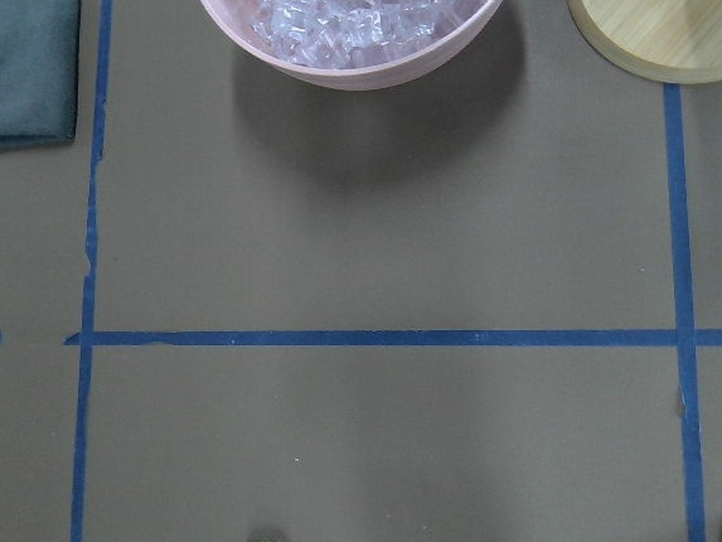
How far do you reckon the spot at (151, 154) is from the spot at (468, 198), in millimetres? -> Around 231 millimetres
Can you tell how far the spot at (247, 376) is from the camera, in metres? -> Around 0.40 metres
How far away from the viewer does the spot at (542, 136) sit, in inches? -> Around 15 inches
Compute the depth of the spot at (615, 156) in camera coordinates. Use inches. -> Around 14 inches
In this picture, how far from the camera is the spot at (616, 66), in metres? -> Around 0.37 metres
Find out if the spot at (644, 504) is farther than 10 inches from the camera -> Yes
